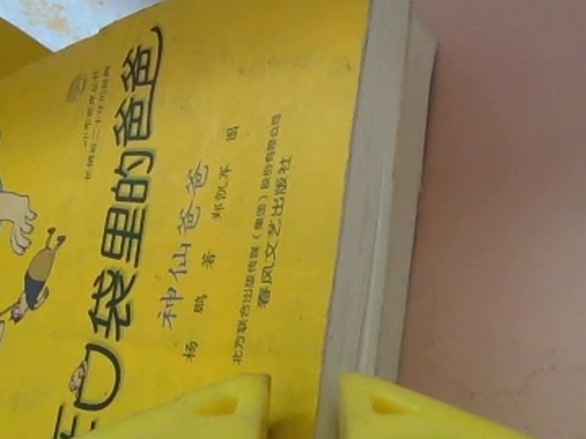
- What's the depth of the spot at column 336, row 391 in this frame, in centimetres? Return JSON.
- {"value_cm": 9.8}
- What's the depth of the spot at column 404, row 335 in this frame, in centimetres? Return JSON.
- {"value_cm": 14.1}
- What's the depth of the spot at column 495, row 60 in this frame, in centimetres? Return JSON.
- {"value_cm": 15.7}
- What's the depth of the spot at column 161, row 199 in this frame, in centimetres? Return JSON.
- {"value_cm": 13.6}
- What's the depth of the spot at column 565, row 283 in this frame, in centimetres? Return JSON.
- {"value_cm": 12.3}
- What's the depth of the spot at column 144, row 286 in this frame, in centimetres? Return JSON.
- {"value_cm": 13.1}
